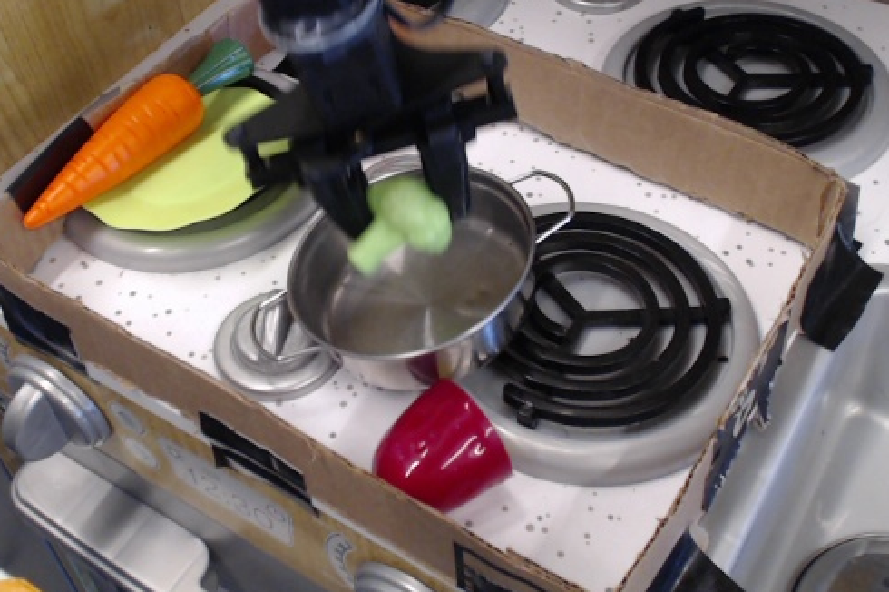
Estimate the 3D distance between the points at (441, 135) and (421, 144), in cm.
0.8
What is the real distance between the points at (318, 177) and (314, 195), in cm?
1.0
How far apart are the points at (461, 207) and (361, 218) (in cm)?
3.7
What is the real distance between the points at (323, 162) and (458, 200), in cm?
5.4
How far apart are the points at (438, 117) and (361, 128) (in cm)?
2.9
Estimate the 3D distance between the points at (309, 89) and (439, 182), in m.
0.064
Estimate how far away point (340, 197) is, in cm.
39.9
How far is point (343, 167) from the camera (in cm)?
39.3
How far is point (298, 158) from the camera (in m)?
0.391
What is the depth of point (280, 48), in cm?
34.2
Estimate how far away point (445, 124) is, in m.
0.383
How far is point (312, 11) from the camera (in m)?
0.335
